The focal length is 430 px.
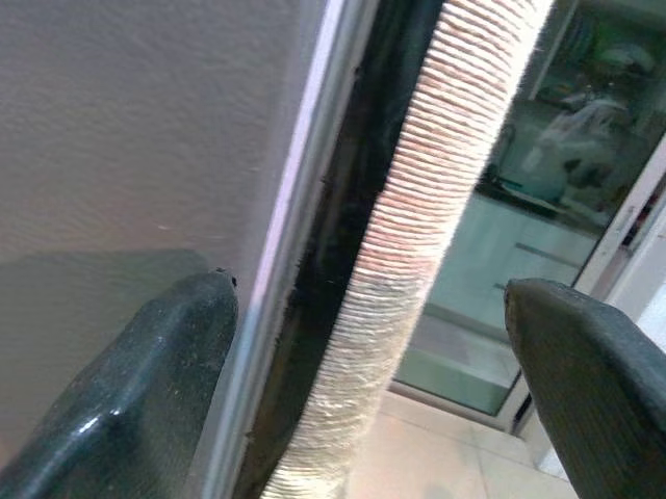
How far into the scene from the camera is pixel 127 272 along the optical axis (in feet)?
0.363

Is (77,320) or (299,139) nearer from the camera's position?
(299,139)

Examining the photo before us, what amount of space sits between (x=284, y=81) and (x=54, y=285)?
0.083m

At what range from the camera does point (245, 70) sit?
0.090 meters

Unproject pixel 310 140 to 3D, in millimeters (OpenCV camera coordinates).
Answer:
(-5, -24, 92)

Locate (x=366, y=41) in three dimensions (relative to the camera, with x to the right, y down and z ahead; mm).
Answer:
(6, -41, 83)

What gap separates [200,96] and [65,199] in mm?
45

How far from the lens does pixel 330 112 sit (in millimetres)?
89

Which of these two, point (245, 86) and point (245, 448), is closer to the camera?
point (245, 86)

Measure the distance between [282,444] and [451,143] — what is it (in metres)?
0.090

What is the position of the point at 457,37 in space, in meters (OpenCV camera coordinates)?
(0.023, -0.039, 0.078)

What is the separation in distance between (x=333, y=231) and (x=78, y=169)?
0.063 m

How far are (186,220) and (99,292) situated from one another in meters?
0.034

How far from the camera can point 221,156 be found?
0.097 m

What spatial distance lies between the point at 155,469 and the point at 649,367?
0.076 m

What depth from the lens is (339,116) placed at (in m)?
0.089

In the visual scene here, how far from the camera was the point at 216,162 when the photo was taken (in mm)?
98

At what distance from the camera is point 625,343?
67mm

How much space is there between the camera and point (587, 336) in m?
0.071

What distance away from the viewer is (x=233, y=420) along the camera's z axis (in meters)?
0.117

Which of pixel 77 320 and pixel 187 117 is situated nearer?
pixel 187 117
